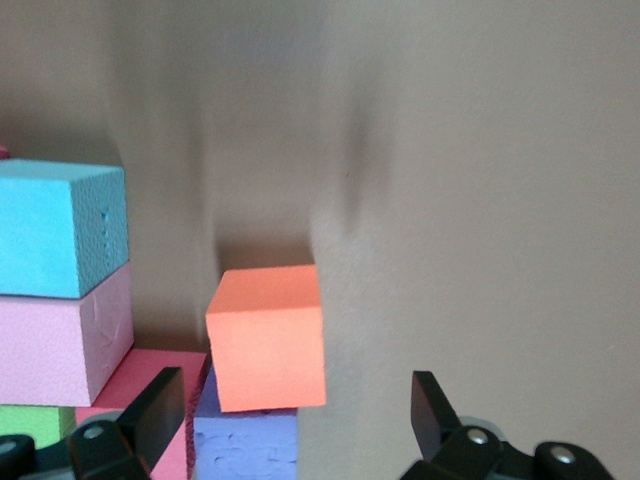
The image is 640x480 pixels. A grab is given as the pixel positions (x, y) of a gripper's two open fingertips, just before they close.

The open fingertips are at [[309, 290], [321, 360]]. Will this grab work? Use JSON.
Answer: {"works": false, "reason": "too_narrow"}

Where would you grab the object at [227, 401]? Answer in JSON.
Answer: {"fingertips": [[203, 333], [340, 326]]}

